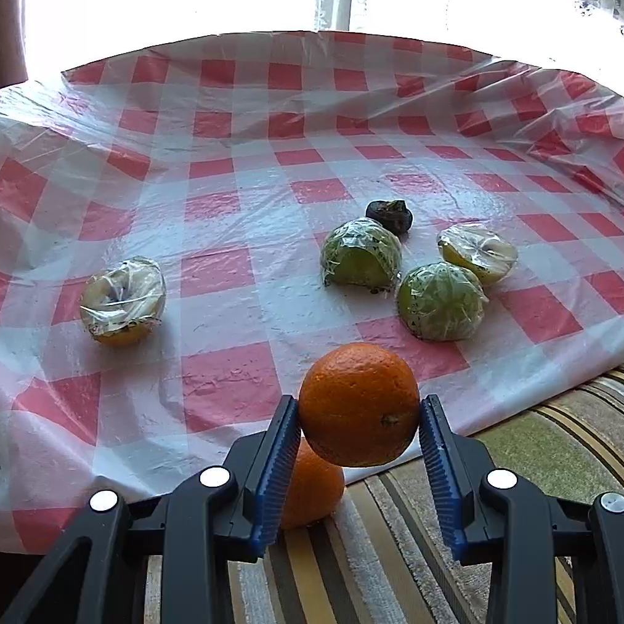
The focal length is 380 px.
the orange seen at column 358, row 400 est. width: 3.7 centimeters.
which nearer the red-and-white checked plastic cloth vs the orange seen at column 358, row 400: The orange.
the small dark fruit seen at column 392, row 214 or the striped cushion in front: The striped cushion.
